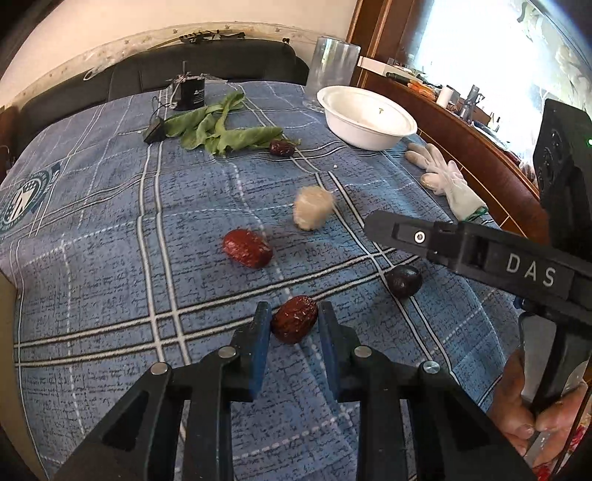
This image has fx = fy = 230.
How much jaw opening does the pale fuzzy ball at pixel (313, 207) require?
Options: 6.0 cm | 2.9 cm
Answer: 2.9 cm
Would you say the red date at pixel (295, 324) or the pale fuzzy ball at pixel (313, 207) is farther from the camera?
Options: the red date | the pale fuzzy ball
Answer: the pale fuzzy ball
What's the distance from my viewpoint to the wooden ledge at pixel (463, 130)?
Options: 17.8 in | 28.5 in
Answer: 17.8 in
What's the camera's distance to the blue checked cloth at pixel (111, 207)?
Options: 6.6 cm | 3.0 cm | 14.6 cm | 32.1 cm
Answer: 14.6 cm
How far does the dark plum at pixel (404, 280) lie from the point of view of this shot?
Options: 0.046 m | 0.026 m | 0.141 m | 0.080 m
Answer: 0.141 m
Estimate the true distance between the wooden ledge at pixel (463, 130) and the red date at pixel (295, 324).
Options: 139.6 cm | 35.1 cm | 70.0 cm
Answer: 70.0 cm
